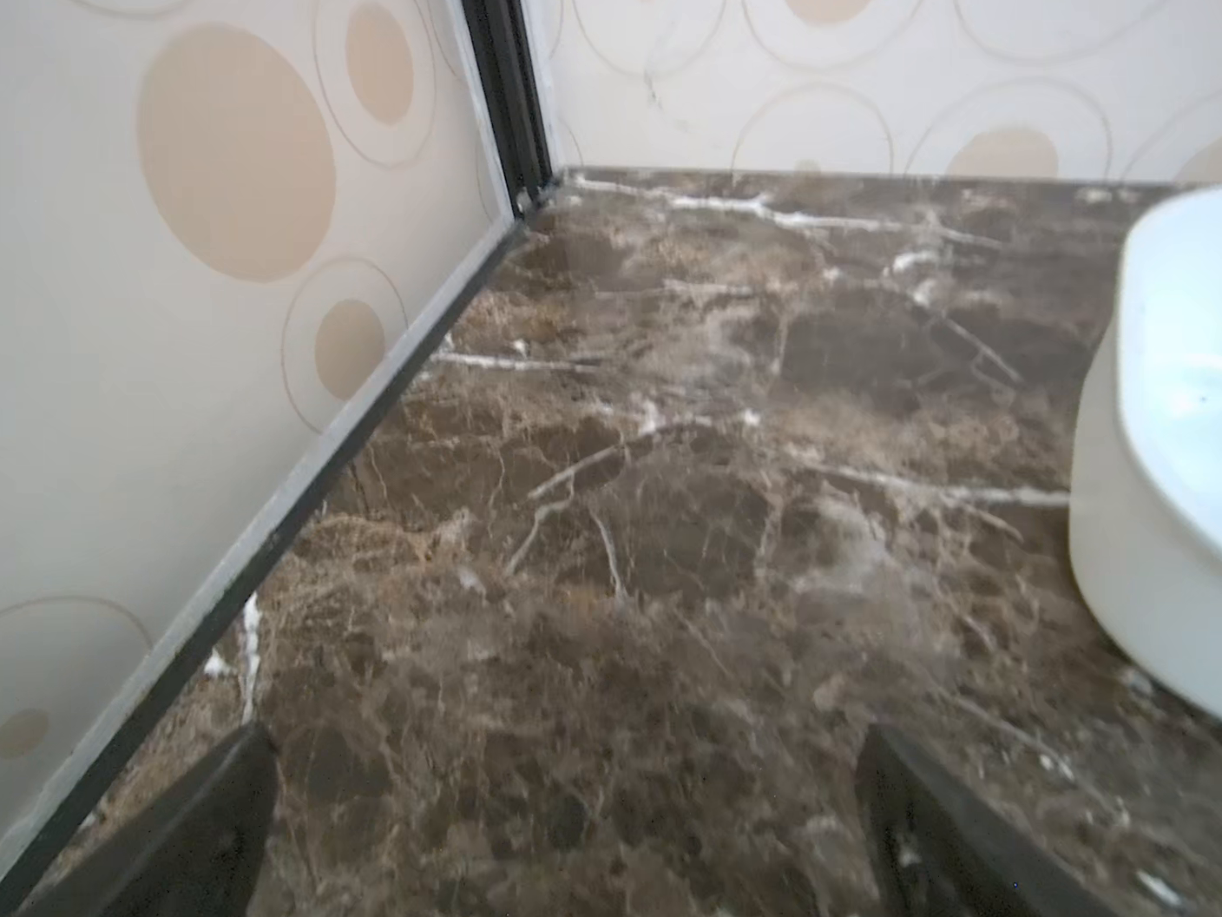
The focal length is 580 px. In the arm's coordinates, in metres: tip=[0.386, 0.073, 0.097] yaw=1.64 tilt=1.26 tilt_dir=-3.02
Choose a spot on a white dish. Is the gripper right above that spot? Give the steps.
White dish: pixel (1180, 611)
Going straight down, the gripper lands at: (619, 873)
Gap right in the picture ~ 0.143 m
Gap up in the picture ~ 0.037 m
Picture right, in the arm's axes = (cos(yaw), sin(yaw)) = (cos(1.64), sin(1.64)) = (-0.069, 0.998)
Picture up, in the arm's axes = (-sin(yaw), cos(yaw)) = (-0.998, -0.069)
Move = gap right * picture right + gap up * picture up = 0.143 * (-0.069, 0.998) + 0.037 * (-0.998, -0.069) = (-0.047, 0.140) m
Target = tip + move = (0.386, 0.073) + (-0.047, 0.140) = (0.339, 0.213) m
Distance to move = sqrt((-0.047)**2 + 0.140**2) = 0.148 m
Lined up (within 0.02 m)? 0.148 >= 0.02, so no
